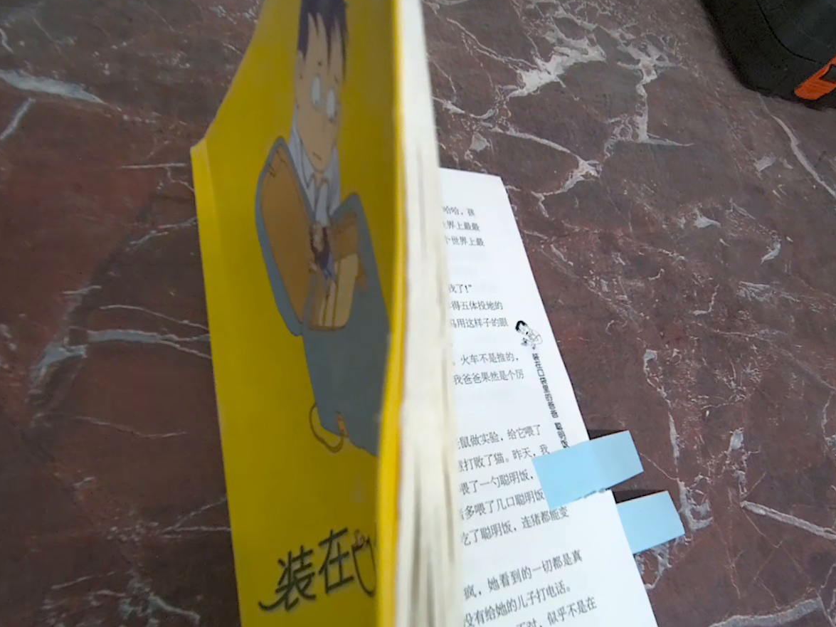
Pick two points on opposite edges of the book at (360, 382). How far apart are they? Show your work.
True span ≈ 14.0 cm
Endpoints: (217, 399), (560, 360)
Span in the image = √((560 - 217)² + (399 - 360)²) = 345 px
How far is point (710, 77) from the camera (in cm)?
38.8
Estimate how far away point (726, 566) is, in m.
0.23
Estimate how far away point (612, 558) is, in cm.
18.7
